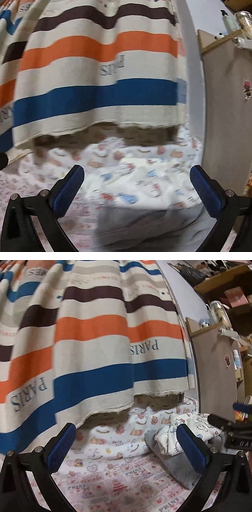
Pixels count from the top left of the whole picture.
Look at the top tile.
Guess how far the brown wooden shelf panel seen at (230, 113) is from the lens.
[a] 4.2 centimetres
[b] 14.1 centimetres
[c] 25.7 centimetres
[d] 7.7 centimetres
c
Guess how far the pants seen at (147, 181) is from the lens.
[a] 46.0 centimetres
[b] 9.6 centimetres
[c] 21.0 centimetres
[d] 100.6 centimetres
c
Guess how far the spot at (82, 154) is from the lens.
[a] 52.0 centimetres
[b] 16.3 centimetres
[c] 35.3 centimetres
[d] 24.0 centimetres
c
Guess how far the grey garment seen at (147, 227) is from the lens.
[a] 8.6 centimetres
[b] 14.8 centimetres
b
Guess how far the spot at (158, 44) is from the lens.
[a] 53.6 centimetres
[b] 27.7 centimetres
b
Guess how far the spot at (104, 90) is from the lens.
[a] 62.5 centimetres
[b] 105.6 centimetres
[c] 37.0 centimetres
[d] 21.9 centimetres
c
